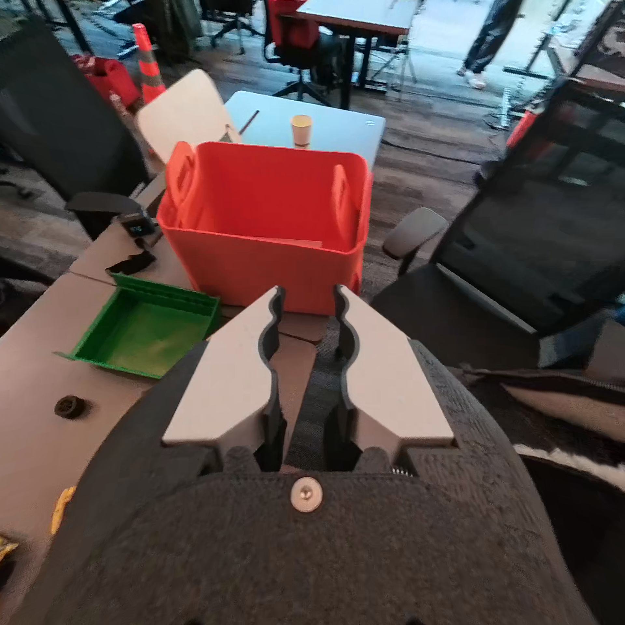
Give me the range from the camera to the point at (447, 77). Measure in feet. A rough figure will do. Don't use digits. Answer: ten feet
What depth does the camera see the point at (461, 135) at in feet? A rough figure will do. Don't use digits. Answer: eight feet
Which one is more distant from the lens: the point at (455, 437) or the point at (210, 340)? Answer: the point at (210, 340)
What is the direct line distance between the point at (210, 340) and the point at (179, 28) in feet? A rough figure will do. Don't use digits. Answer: twelve feet
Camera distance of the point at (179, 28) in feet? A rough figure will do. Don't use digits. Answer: eight feet
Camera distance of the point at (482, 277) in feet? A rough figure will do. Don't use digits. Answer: three feet
